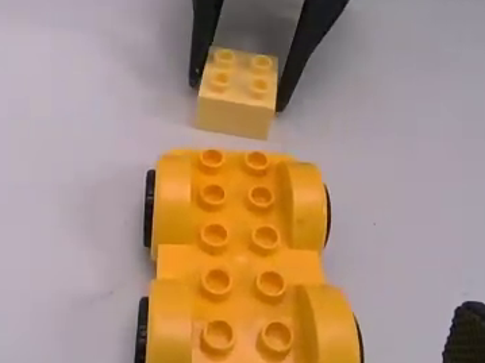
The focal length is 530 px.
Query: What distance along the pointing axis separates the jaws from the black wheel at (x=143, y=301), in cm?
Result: About 4.5 centimeters
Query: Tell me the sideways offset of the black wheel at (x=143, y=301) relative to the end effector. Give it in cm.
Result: Left by 1.4 centimeters
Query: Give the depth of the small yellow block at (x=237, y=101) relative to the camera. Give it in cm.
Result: About 21.7 centimeters
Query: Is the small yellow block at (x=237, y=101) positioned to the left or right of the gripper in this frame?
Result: Right
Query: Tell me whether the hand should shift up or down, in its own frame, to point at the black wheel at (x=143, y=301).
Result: Down
